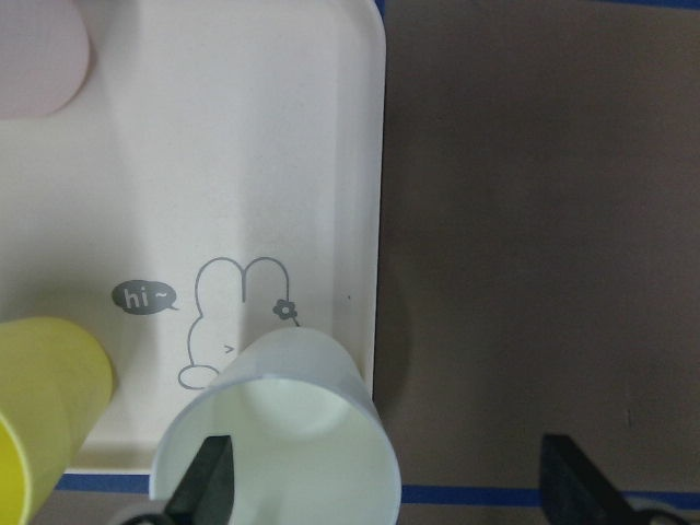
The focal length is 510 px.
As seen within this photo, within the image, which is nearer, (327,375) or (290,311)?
(327,375)

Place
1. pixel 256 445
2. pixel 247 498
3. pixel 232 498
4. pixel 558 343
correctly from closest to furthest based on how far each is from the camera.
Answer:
1. pixel 232 498
2. pixel 247 498
3. pixel 256 445
4. pixel 558 343

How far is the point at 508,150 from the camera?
21.2 cm

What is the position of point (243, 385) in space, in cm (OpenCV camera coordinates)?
(-4.8, 5.4, 22.0)

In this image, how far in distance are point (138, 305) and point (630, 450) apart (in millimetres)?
235

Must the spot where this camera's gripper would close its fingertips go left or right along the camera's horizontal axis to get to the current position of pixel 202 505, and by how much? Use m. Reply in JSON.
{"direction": "left", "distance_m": 0.047}

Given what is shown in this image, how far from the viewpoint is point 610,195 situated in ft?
0.712

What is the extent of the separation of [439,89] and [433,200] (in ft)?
0.149

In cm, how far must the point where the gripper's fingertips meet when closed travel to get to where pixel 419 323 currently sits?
7.3

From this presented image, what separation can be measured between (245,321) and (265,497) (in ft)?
0.236

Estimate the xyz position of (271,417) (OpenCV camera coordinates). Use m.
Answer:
(-0.037, 0.069, 0.223)

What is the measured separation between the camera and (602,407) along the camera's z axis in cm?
23.4

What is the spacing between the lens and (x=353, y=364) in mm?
202

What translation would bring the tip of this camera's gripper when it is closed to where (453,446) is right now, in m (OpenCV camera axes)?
(0.034, 0.028, 0.075)

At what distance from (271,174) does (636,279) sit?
0.166m

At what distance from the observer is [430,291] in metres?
0.222

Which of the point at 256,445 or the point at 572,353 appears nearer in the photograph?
the point at 256,445

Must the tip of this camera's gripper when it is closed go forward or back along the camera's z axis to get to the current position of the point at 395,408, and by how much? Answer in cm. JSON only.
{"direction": "forward", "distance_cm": 7.0}

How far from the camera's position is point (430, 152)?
0.693ft

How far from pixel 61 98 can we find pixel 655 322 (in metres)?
0.270

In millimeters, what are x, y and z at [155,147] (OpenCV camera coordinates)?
(-81, -47, 205)

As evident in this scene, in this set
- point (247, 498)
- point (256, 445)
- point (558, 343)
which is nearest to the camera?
point (247, 498)

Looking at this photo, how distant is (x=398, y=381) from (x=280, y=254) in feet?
0.256

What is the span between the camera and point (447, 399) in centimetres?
23.1

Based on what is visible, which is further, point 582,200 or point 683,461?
point 683,461

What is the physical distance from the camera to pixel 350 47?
0.200 meters

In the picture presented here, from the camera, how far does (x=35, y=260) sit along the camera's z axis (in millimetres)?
212
